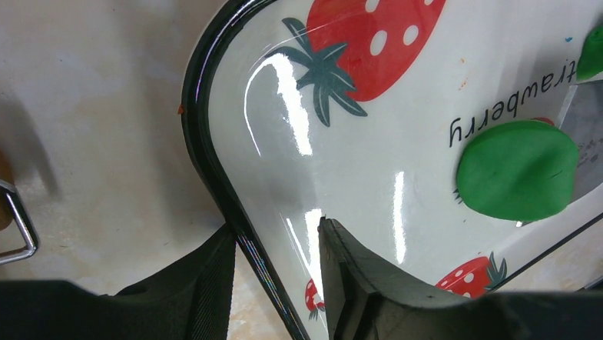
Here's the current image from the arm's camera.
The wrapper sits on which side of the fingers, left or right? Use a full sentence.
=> The side of the gripper that the wrapper is on is the right.
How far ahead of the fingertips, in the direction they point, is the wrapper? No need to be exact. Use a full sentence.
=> In the pointing direction, the distance still to close between the jaws and the wrapper is 9cm.
